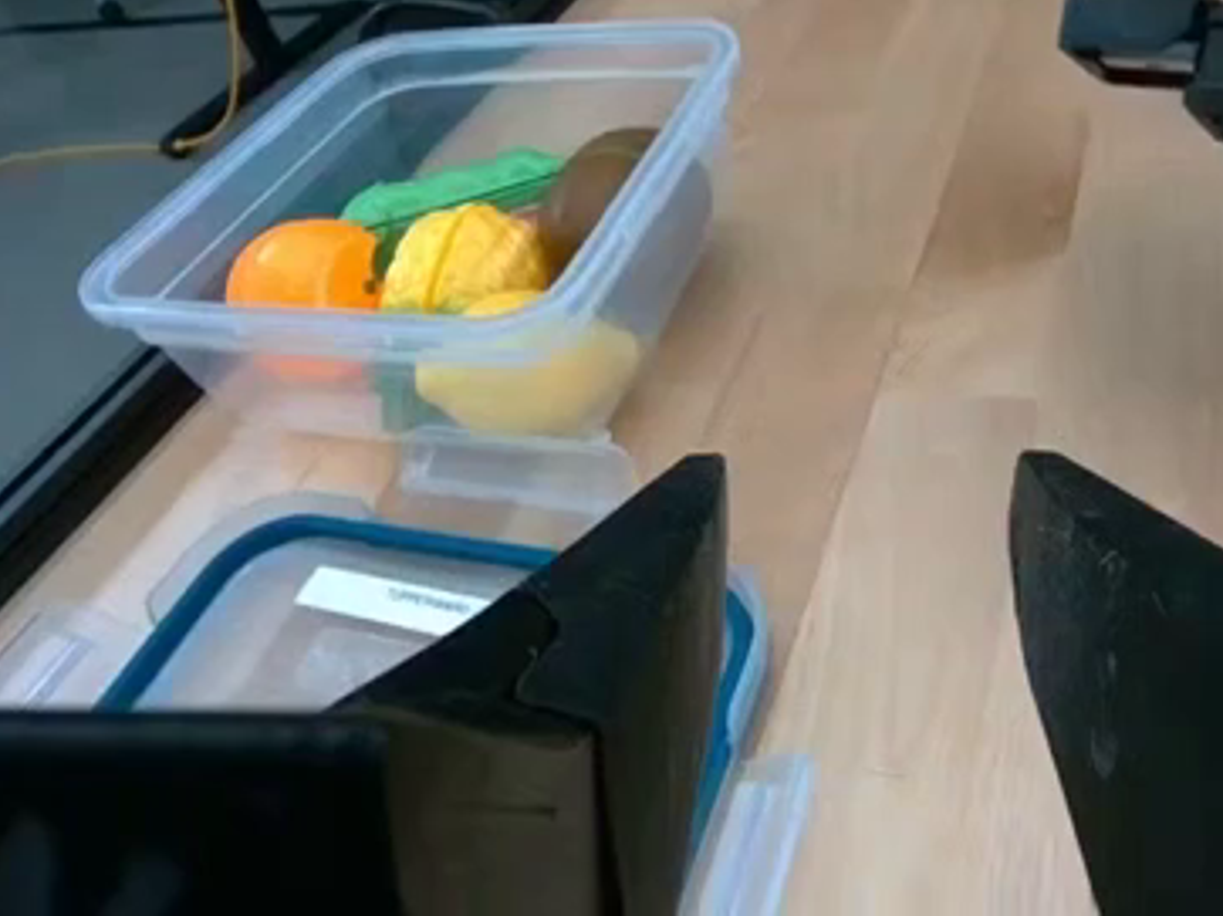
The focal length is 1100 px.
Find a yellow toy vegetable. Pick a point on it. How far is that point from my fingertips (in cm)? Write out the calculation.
Where the fingertips would meet: pixel (878, 509), depth: about 11.0 cm
Yellow toy vegetable: pixel (471, 251), depth: about 33.9 cm
Forward = object depth - fingertip depth = 33.9 - 11.0 = 22.9 cm
Right of the fingertips: about -10.5 cm
Down from the fingertips: about -4.0 cm
Distance = sqrt(forward^2 + right^2 + down^2) = sqrt(22.9^2 + (-10.5)^2 + (-4.0)^2) = 25.5 cm
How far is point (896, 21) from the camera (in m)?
0.51
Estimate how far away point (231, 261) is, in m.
0.36
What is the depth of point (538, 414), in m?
0.30
